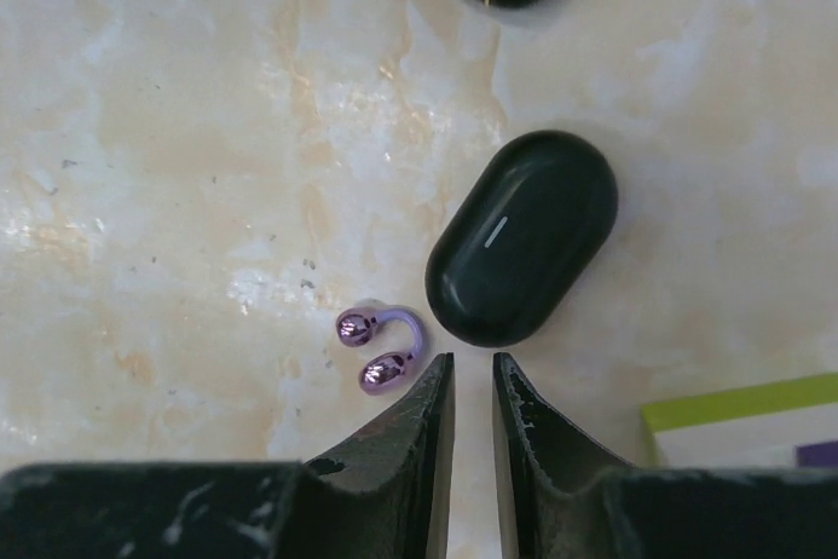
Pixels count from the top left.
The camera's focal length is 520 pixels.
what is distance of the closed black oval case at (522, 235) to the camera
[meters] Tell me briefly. Roughly 0.141 m.
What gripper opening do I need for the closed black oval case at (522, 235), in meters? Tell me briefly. About 0.038 m across.
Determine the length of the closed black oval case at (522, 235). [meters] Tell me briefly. 0.066 m end to end.
